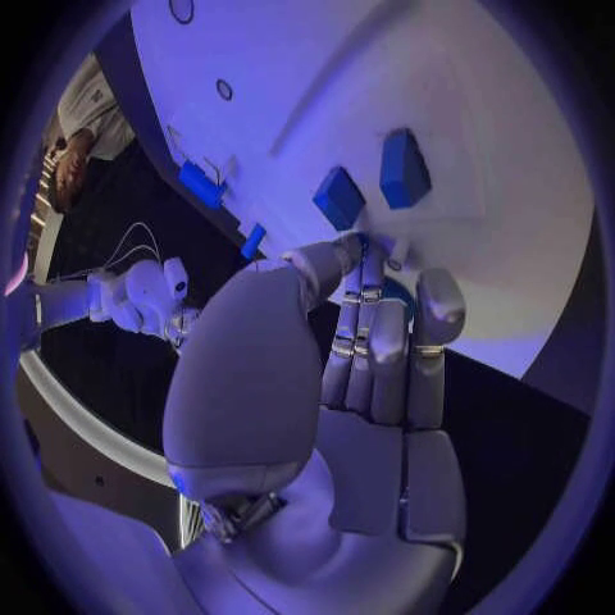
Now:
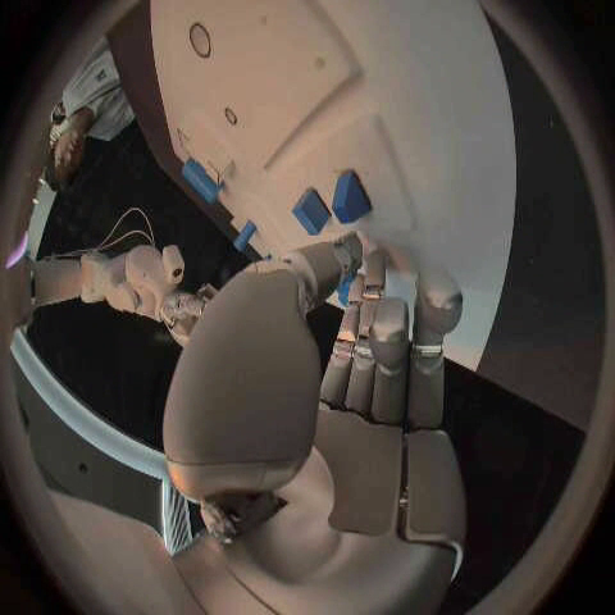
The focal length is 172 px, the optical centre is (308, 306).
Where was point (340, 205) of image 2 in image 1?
[394, 179]
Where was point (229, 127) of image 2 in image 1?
[224, 105]
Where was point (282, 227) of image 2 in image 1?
[296, 226]
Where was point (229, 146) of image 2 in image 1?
[228, 134]
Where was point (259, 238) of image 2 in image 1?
[269, 243]
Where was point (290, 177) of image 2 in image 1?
[307, 157]
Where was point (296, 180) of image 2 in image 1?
[316, 159]
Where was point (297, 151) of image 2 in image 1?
[318, 117]
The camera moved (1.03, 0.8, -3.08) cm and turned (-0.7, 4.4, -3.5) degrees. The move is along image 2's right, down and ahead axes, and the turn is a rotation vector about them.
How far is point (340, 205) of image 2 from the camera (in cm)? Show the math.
Match in image 1: (394, 179)
Lens distortion: too large to triangulate
Depth by eye ~ 7.7 cm
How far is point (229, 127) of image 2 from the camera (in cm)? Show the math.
Match in image 1: (224, 105)
Lens distortion: too large to triangulate
Depth by eye ~ 9.8 cm
